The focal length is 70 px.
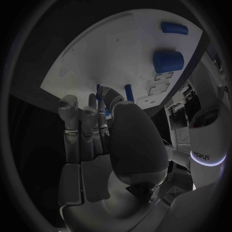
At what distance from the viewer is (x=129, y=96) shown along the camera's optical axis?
0.139 meters

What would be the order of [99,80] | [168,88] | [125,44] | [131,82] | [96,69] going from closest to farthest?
[125,44] → [96,69] → [99,80] → [131,82] → [168,88]

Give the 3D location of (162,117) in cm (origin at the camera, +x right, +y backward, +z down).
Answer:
(105.3, -121.1, 2.7)

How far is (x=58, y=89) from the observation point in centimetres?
12.1

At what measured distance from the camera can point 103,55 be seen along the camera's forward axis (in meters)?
0.078

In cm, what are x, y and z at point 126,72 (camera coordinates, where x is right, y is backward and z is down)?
(2.3, -11.3, -6.7)

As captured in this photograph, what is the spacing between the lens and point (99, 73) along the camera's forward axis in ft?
0.344

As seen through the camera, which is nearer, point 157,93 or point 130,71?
point 130,71

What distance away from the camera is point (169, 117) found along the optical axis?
142.1 cm

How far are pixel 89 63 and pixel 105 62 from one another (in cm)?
2.5

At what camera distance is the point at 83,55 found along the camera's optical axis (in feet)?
0.229

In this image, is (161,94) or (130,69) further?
(161,94)

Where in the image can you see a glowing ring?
(209,165)

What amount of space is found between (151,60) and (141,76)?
44mm

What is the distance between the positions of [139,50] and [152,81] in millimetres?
89

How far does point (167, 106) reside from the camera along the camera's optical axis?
1257mm

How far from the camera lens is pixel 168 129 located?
109.3 centimetres

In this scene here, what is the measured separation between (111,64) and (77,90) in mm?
103
